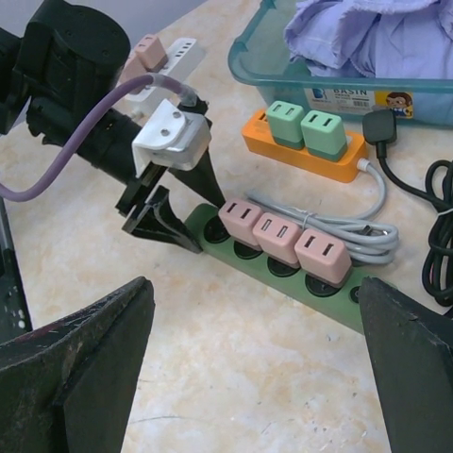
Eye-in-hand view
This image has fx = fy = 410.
If the gripper fingers can only open to 0.09 meters, is the teal adapter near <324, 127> narrow enough to fit between them? True or false?
True.
To reach the teal adapter, which vertical direction in the picture must the green socket strip near <338, 306> travel?
Up.
Down or up: in the picture, where is the green socket strip near <338, 306> compared with the orange power strip near <341, 170>?
Down.
